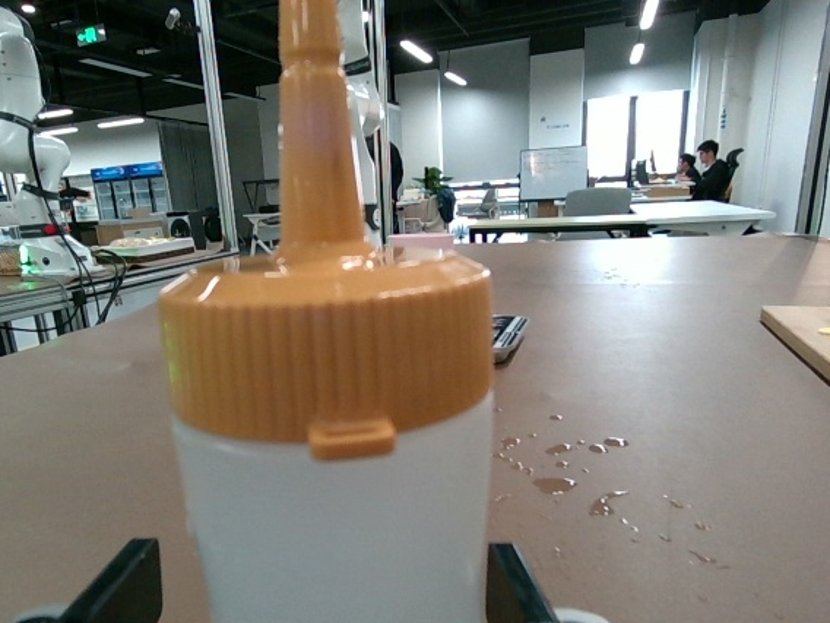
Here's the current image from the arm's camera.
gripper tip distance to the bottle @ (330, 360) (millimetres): 94
